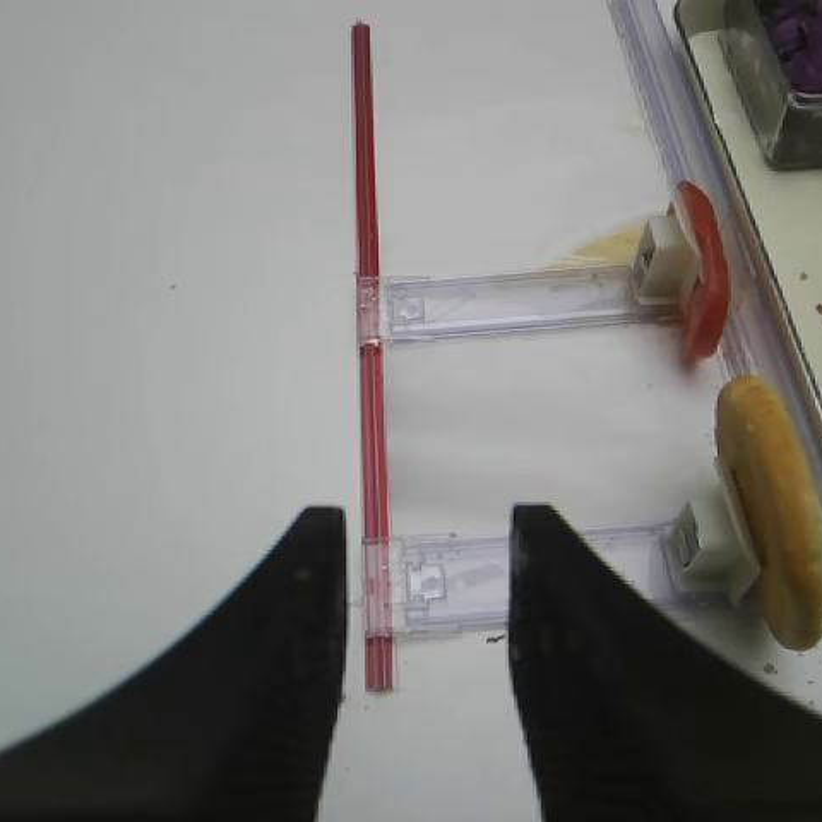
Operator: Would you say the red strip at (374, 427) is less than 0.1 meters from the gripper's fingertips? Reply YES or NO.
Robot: NO
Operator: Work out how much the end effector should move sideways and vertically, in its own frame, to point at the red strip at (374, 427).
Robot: left by 0.020 meters; down by 0.089 meters
